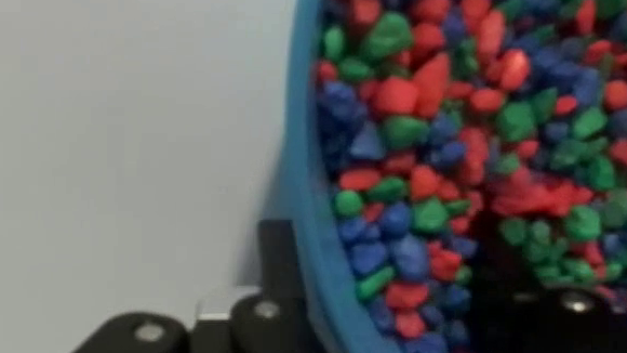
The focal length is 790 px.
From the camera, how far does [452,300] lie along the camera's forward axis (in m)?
0.15

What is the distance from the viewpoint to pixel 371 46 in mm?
124

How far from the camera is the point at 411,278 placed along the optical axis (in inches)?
5.69

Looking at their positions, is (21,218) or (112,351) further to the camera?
(21,218)

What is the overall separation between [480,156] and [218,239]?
6.9cm

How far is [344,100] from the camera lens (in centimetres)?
12.7

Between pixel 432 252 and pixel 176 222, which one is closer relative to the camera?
pixel 432 252

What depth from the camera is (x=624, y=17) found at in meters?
0.16

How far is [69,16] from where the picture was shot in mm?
163

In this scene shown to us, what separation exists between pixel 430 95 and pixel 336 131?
0.056ft

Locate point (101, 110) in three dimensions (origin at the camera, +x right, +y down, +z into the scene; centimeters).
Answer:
(-4.7, -1.4, 17.0)

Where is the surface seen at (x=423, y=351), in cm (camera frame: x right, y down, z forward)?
(2.0, 3.3, 15.1)

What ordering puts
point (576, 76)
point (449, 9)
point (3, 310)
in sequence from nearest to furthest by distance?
point (449, 9), point (576, 76), point (3, 310)

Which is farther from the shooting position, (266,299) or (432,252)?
(432,252)

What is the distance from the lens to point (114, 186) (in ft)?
0.58

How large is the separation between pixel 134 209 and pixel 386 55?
3.11 inches

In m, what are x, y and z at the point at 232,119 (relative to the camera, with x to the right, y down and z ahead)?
(-0.019, -0.013, 0.180)

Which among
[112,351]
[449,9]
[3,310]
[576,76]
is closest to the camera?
[112,351]

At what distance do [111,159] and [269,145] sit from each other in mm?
37

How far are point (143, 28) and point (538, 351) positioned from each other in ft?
0.33

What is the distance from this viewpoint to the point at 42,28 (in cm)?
16.2

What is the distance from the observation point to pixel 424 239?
14.8 cm
